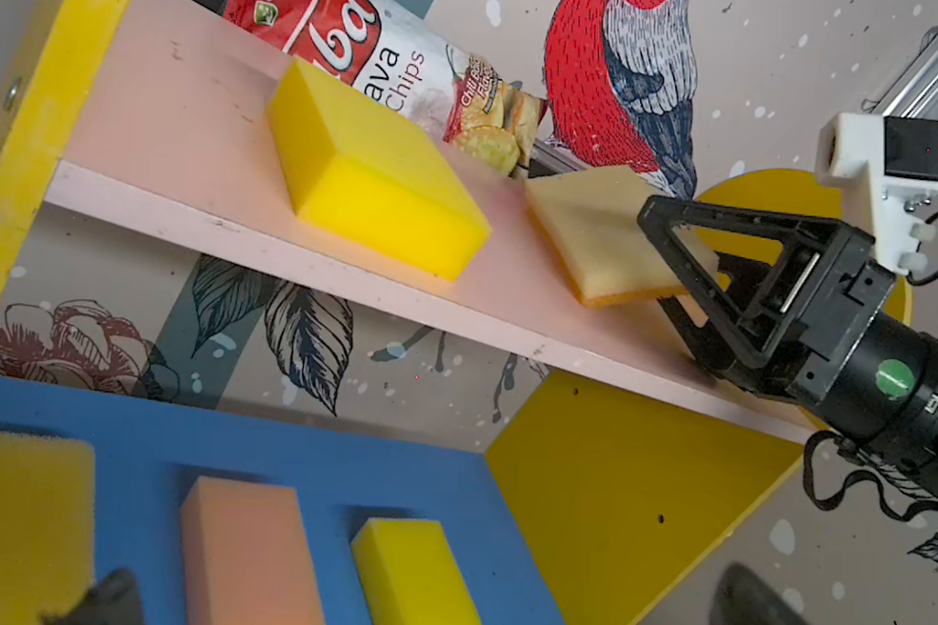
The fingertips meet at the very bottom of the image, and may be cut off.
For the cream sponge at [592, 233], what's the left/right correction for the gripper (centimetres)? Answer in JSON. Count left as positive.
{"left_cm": -9.8}
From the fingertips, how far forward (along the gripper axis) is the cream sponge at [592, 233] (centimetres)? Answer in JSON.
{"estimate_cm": 25.7}
